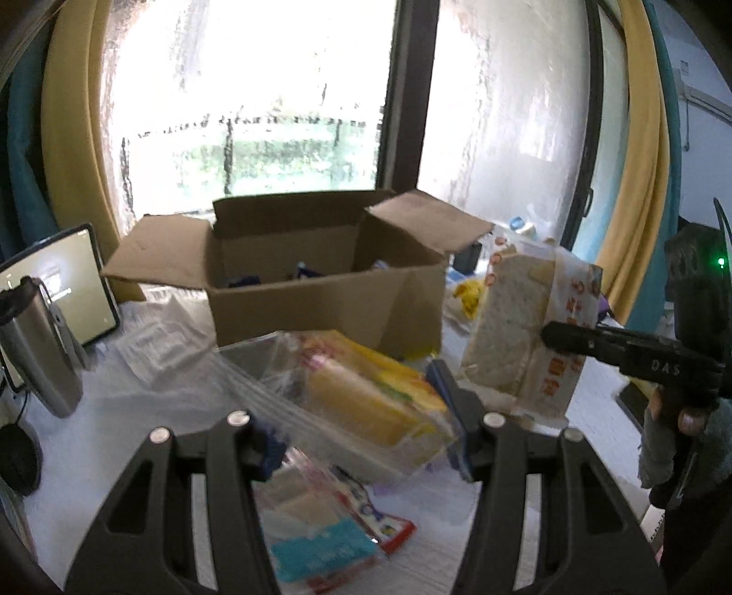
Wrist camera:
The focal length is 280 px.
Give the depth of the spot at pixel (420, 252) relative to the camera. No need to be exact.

38 centimeters or so.

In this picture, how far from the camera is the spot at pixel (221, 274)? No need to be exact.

The spot at pixel (221, 274) sits about 39 centimeters away.

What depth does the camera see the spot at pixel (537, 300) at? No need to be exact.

About 17 centimeters.

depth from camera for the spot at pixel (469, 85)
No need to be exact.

The spot at pixel (469, 85) sits about 47 centimeters away.

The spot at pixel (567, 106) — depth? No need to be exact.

Estimated at 58 centimeters.

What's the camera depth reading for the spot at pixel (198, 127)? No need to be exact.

The spot at pixel (198, 127) sits about 38 centimeters away.

